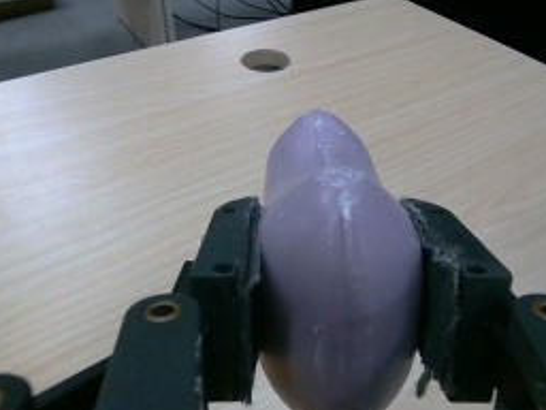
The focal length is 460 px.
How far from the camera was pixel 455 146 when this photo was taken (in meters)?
0.374

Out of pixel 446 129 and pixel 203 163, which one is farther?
pixel 446 129

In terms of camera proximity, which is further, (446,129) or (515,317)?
(446,129)

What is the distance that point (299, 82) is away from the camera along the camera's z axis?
43.9 cm

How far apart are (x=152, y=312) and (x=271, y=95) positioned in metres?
0.368

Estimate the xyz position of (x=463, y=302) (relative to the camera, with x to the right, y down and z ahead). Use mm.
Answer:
(30, 15, 71)

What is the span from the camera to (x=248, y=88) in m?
0.426

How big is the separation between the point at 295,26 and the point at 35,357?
0.435 m

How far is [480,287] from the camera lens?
0.071 meters

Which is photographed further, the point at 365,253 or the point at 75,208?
the point at 75,208

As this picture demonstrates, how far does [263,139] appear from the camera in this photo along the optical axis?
36.8cm

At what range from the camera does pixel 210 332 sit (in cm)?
7.4

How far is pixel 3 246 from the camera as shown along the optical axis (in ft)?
0.921

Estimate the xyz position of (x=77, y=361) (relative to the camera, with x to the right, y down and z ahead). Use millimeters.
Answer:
(-95, 76, 229)

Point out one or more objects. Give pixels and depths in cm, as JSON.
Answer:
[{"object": "purple eggplant", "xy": [340, 289], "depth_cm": 7.2}]

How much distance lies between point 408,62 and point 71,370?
16.38 inches

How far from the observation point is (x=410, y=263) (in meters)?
0.079

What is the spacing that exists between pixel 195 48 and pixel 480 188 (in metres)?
0.314
